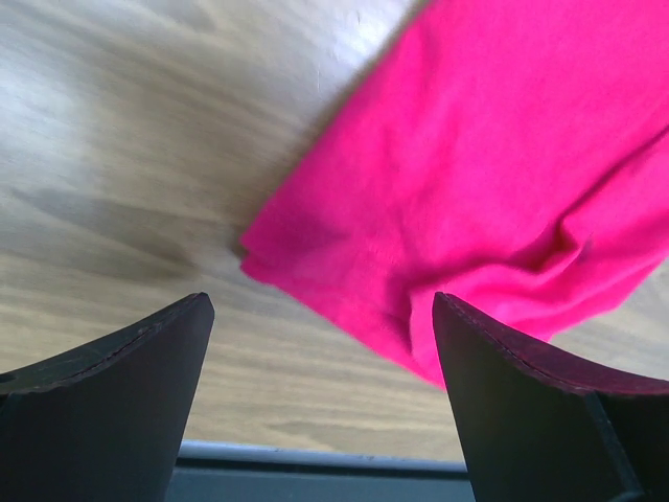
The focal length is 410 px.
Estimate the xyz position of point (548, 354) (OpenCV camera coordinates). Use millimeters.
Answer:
(45, 21, 87)

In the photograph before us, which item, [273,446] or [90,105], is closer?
[90,105]

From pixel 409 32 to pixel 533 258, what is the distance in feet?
0.40

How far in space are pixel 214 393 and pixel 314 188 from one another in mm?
111

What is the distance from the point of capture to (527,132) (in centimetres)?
17.1

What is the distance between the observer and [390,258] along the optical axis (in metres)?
0.18

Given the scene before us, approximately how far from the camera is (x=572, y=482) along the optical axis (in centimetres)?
6.7

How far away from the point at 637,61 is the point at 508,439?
0.552 ft

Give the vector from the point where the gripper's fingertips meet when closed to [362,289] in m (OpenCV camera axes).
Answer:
(0.017, -0.001, 0.038)

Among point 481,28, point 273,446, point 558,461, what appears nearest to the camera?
point 558,461

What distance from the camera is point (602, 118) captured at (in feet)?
0.58

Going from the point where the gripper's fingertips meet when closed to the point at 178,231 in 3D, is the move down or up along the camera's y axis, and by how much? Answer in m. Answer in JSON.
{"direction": "up", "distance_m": 0.025}

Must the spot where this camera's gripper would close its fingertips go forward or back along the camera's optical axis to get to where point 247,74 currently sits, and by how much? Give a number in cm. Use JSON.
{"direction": "back", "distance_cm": 1.8}

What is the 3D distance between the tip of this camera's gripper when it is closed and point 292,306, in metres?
0.04

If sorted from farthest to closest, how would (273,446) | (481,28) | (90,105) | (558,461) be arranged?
(273,446)
(481,28)
(90,105)
(558,461)

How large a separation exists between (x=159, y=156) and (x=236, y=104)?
1.22 inches

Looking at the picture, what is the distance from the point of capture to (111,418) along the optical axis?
0.08 metres

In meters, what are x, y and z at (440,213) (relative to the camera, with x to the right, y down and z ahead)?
(0.045, -0.019, 0.179)

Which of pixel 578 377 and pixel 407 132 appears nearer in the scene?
pixel 578 377

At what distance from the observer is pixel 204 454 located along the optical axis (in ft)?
0.71

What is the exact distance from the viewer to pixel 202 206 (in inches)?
5.83

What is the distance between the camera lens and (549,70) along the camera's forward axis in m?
0.16

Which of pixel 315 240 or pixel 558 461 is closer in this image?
pixel 558 461

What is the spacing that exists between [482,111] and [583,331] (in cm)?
18.3

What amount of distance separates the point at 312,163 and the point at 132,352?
0.293 feet

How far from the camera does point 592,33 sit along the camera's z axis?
0.514ft

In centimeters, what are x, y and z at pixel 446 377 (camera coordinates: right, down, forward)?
(3.5, 3.9, 13.2)
